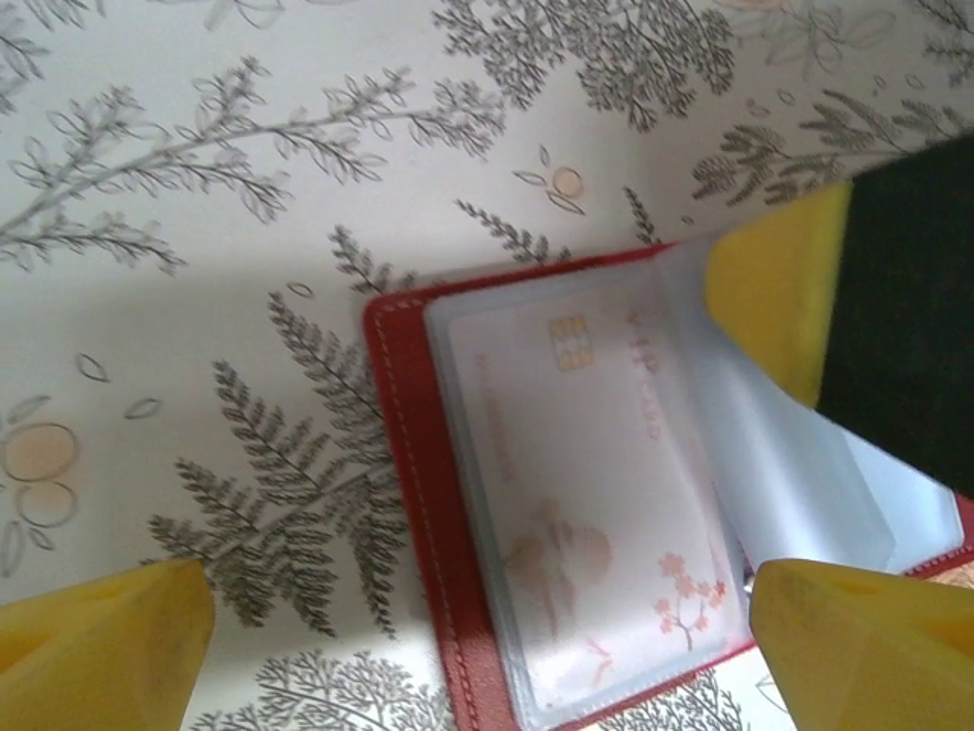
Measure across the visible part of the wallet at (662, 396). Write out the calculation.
True size ≈ 10.0 cm
Opposite edges: (628, 253), (725, 660)
Size in the image = √((725 − 628)² + (660 − 253)²) = 418 px
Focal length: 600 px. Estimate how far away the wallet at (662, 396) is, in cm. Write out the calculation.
Distance from the camera = focal length × true size / size in the image = 600 × 10.0 / 418 = 14.4 cm
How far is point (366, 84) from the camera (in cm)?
13.3
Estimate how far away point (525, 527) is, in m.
0.126
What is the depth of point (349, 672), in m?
0.126
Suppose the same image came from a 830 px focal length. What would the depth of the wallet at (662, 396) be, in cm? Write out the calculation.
Distance from the camera = focal length × true size / size in the image = 830 × 10.0 / 418 = 19.9 cm
